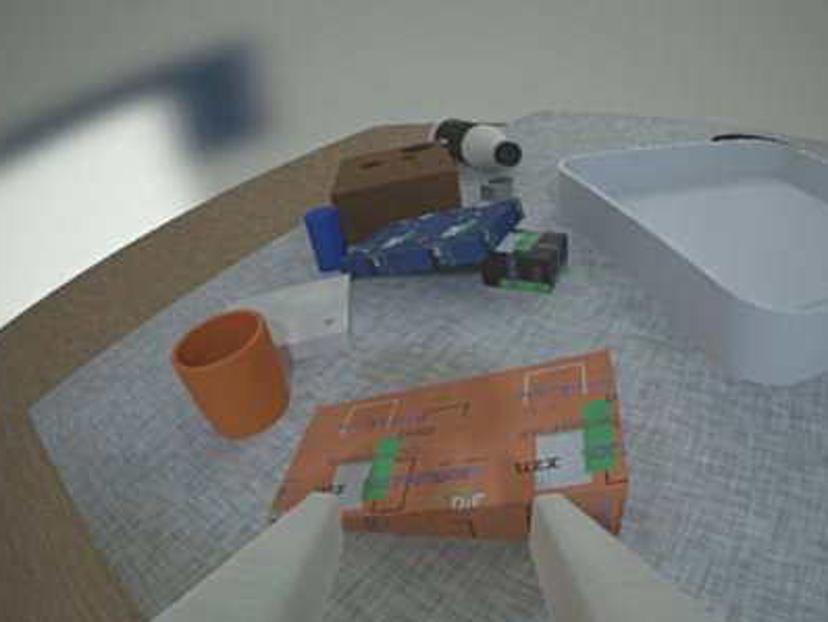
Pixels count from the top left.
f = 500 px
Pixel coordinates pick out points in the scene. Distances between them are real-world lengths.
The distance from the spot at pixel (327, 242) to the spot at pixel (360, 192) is 6.2 cm.
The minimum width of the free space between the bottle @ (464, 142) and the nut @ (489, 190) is 3.6 cm.
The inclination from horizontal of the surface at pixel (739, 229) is 0 degrees.
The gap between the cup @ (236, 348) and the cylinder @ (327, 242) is 13.8 cm.
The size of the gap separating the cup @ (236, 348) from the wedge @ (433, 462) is 1.9 cm.
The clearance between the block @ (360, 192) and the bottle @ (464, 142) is 3.5 cm.
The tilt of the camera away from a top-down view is 60 degrees.
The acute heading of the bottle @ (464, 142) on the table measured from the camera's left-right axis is 67 degrees.
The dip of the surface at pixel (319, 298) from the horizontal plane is 0 degrees.
